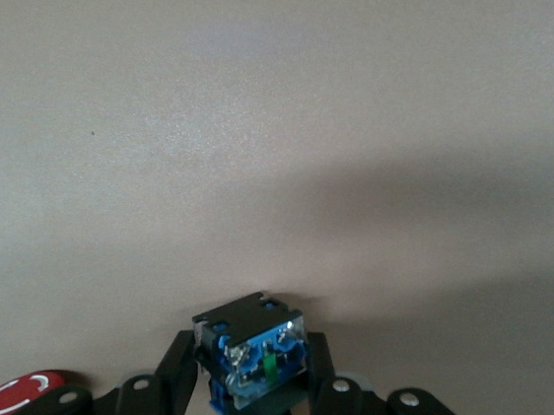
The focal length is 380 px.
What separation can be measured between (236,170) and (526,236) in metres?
0.117

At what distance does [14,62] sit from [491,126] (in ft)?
0.658

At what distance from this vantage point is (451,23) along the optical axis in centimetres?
14.1

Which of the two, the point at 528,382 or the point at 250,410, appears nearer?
the point at 250,410

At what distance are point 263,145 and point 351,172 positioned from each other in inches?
1.46

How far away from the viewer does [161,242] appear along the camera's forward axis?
0.167 meters

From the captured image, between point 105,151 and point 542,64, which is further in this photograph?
point 105,151

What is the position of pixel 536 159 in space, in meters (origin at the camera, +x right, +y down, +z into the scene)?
(0.098, -0.018, 0.142)

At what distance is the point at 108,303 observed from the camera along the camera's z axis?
174 millimetres

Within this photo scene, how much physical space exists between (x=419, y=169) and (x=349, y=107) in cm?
3.6

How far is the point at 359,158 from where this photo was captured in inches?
5.97

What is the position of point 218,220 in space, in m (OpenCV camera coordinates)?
(-0.025, 0.005, 0.163)

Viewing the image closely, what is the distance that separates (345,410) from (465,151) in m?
0.103

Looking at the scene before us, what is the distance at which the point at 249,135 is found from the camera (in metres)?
0.157

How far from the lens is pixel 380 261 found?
0.508 ft

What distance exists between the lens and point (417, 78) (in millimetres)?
145

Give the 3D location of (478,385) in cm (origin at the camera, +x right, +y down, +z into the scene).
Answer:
(8.4, 7.4, 15.5)

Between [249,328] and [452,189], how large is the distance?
94mm

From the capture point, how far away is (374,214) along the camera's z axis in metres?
0.153

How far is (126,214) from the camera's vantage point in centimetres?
16.8

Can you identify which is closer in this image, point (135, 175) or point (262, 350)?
point (262, 350)
